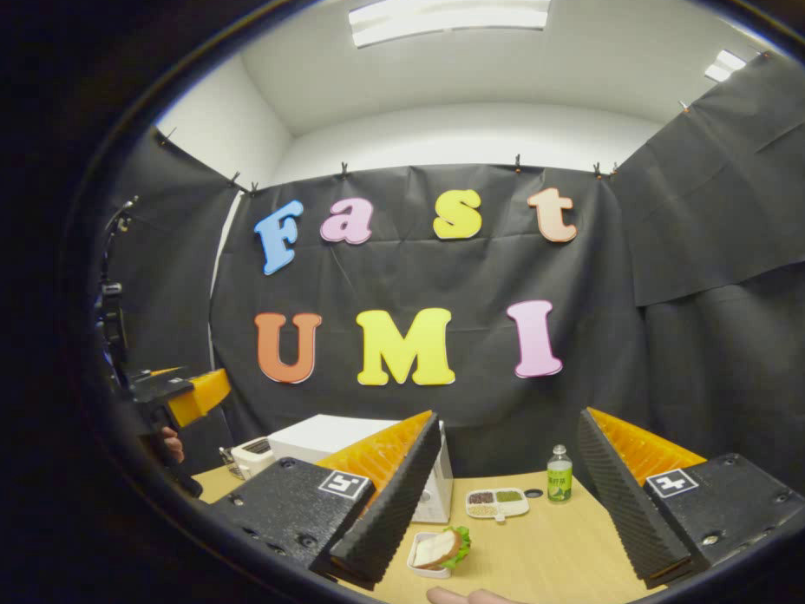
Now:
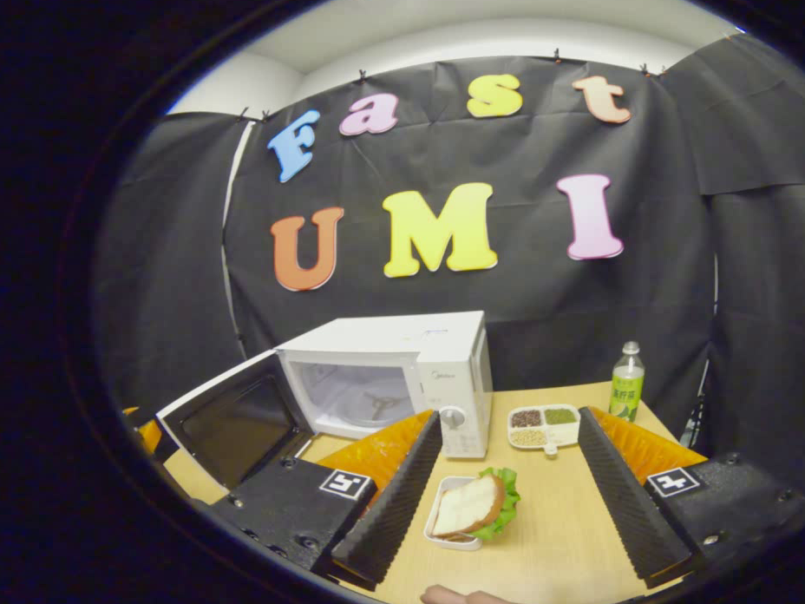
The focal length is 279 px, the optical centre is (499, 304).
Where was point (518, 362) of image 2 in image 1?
[473, 458]
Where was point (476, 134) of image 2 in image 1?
[440, 257]
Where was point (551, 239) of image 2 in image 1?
[501, 360]
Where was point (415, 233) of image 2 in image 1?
[384, 349]
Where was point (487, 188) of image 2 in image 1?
[446, 314]
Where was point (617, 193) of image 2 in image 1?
[559, 315]
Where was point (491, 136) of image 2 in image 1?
[452, 260]
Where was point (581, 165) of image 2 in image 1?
[529, 289]
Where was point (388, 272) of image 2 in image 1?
[361, 379]
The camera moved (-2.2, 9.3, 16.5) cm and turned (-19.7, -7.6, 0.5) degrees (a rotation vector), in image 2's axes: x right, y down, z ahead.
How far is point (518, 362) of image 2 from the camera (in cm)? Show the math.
Match in image 1: (473, 458)
Lens distortion: too large to triangulate
Depth by eye ≈ 82.0 cm
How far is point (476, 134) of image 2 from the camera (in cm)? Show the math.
Match in image 1: (440, 257)
Lens distortion: too large to triangulate
Depth by eye ≈ 71.2 cm
